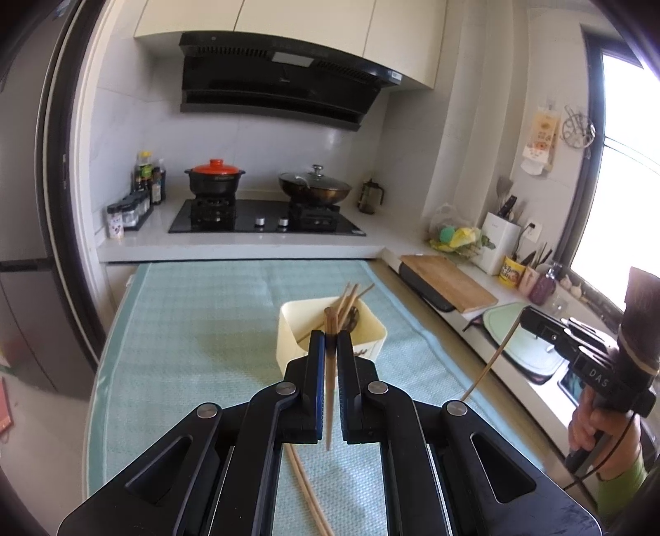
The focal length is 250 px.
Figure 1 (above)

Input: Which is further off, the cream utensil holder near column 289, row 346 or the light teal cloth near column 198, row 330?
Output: The light teal cloth.
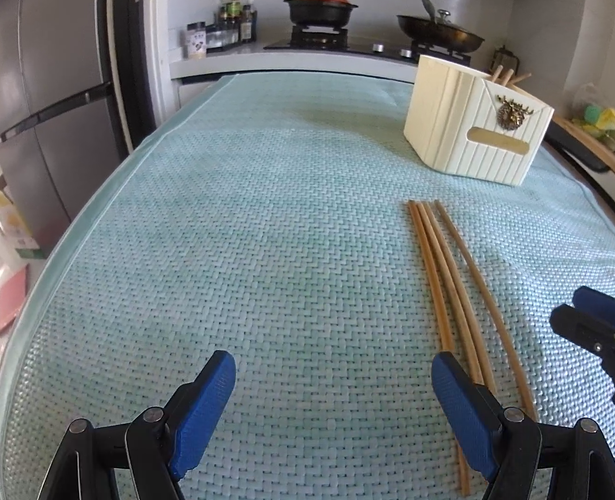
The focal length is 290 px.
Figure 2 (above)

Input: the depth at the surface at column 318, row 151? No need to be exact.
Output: 33 cm.
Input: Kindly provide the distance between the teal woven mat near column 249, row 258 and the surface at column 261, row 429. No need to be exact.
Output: 12 cm.
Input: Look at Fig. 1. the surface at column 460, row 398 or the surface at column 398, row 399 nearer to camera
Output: The surface at column 398, row 399.
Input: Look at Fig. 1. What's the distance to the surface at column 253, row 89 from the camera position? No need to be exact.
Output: 85 cm.
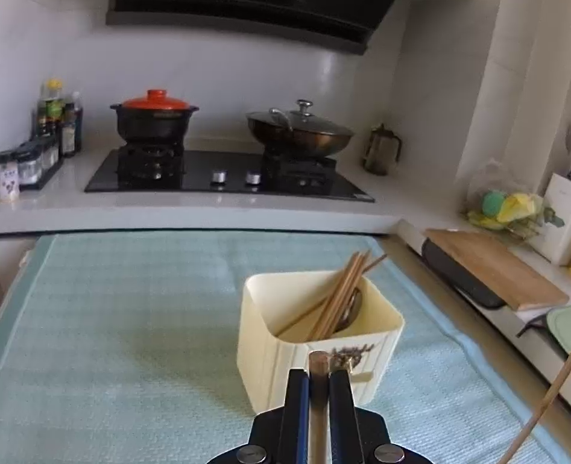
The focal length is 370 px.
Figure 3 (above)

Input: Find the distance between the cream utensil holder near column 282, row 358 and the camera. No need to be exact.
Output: 34 cm.
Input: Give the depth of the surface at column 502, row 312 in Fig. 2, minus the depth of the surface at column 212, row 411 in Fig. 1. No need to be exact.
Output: 11 cm.
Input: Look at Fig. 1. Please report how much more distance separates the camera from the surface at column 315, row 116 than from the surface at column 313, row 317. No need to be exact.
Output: 57 cm.
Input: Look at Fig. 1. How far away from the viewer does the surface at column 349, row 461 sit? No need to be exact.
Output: 32 cm.
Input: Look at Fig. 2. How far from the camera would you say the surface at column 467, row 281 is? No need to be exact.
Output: 19 cm.
